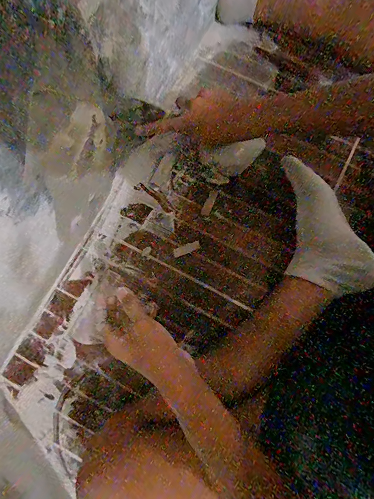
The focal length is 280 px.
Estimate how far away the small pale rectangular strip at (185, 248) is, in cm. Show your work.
Edges: (173, 255), (199, 243)
Real size ≈ 4.9 cm
Apparent size = √((199 − 173)² + (255 − 243)²) = 29 px
Depth = focal length × real size / apparent size = 280 × 4.9 / 29 = 47.3 cm
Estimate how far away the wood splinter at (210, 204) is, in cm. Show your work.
Edges: (215, 189), (203, 216)
Real size ≈ 5.1 cm
Apparent size = √((215 − 203)² + (216 − 189)²) = 30 px
Depth = focal length × real size / apparent size = 280 × 5.1 / 30 = 47.6 cm
